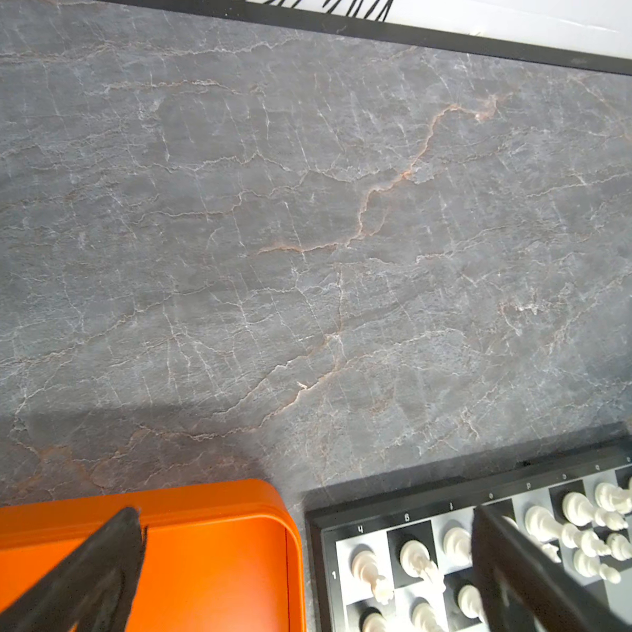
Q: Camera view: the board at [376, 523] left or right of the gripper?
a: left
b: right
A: b
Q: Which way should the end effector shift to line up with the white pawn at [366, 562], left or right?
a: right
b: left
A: a
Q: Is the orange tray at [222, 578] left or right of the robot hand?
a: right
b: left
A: b
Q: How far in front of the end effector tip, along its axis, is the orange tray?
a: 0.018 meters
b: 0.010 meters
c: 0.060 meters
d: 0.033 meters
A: c
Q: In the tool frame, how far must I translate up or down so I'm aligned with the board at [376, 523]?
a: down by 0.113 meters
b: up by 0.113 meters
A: a
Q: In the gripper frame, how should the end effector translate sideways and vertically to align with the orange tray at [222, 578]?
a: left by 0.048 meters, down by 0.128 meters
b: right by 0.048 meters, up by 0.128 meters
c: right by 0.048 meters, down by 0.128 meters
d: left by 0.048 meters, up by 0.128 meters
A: a
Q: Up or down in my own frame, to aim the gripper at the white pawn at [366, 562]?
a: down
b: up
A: a
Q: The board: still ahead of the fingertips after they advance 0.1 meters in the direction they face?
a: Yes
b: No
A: b
